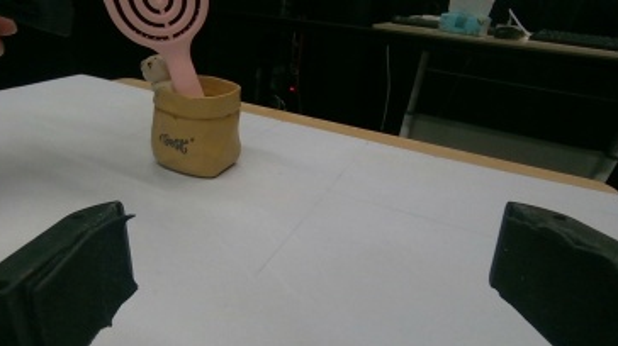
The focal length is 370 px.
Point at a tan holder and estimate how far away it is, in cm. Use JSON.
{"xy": [196, 136], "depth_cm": 31.8}
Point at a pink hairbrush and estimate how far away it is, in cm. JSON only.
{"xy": [162, 19], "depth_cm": 28.7}
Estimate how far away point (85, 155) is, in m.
0.367
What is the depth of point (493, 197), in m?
0.345
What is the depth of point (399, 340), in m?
0.199
